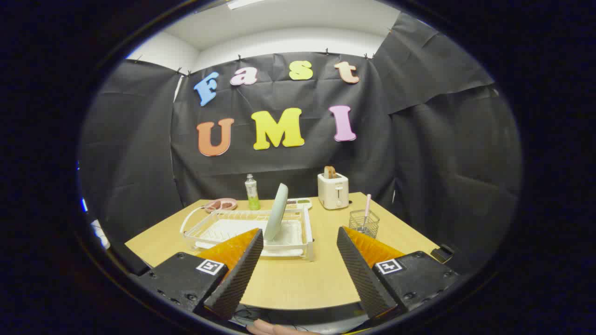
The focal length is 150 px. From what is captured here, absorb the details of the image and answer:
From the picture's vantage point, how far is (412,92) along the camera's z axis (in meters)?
0.63

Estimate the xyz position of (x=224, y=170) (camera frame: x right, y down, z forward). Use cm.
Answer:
(-55.7, -1.1, 97.6)

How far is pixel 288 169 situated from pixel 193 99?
3.597 ft

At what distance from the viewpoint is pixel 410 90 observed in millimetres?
641

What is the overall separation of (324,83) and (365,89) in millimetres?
339

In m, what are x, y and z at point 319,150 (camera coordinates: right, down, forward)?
(0.115, -0.164, 1.019)

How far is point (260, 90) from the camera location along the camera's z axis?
930 mm

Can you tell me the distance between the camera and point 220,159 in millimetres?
966

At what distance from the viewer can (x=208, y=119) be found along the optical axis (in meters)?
0.92

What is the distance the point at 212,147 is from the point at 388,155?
1344 mm

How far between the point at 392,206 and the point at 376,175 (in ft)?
1.21

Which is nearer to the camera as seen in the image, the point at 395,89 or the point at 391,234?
the point at 391,234

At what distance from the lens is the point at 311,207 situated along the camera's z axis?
2.530 feet

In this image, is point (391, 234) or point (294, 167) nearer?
point (391, 234)

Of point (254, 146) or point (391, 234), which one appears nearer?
point (391, 234)

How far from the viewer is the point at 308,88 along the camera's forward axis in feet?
3.15

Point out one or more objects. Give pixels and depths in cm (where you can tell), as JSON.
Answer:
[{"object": "plate", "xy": [276, 211], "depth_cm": 38.9}, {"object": "small tray", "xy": [299, 202]}, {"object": "table", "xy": [298, 279], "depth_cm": 26.3}, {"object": "dish rack", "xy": [305, 232]}, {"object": "wire basket", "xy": [363, 223]}, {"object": "toaster", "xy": [333, 190], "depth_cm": 69.9}]

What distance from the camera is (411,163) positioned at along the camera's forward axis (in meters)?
0.83
